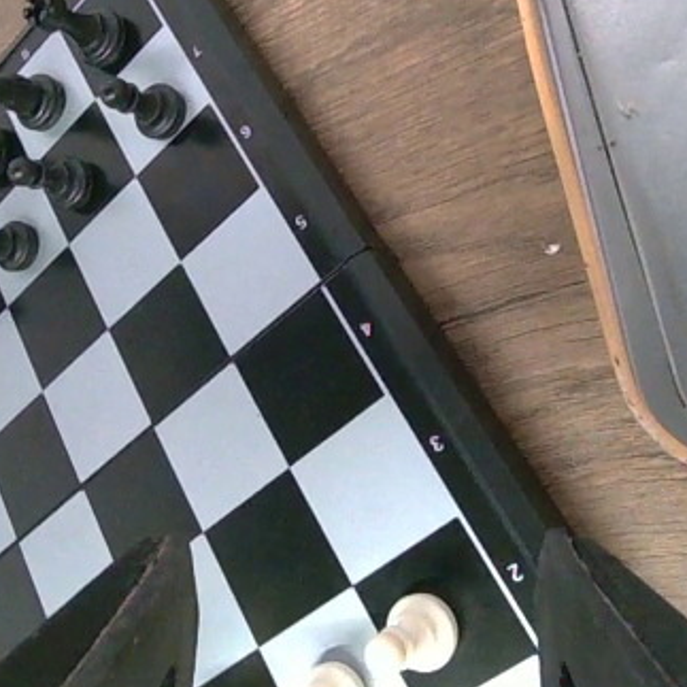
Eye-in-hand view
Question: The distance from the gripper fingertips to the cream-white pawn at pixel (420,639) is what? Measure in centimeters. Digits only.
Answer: 8.8

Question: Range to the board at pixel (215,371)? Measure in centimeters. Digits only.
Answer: 21.7

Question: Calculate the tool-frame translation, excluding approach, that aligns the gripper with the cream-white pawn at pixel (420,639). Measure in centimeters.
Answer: 1.2 to the right / 6.9 down

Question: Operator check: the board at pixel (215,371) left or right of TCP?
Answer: left

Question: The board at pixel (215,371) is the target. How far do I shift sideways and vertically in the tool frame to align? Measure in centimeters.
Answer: 3.9 to the left / 4.0 down

